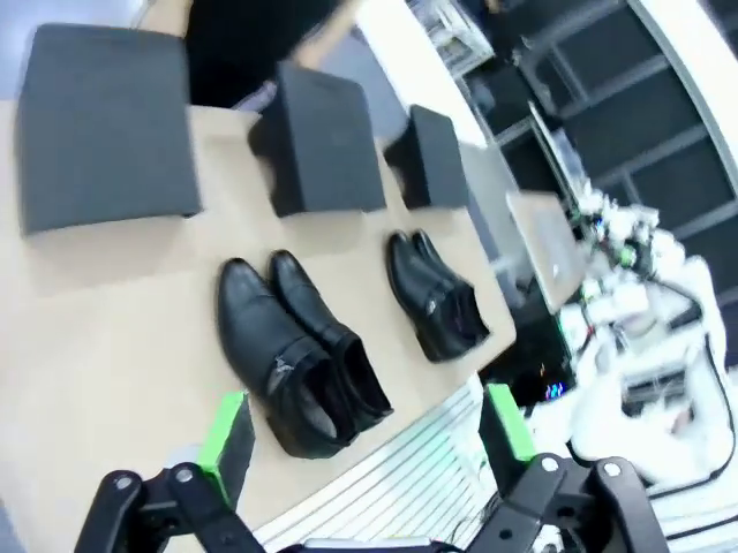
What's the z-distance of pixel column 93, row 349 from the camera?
about 371 millimetres

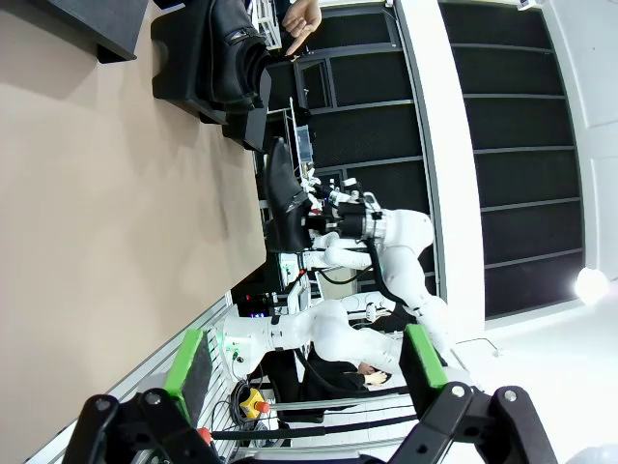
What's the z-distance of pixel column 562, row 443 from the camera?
about 1833 millimetres

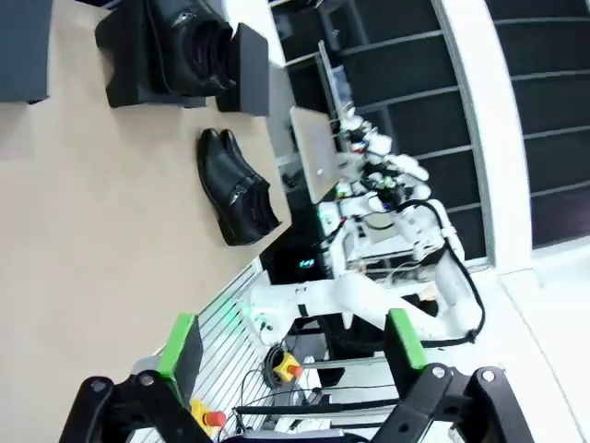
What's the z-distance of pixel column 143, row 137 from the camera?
about 534 millimetres

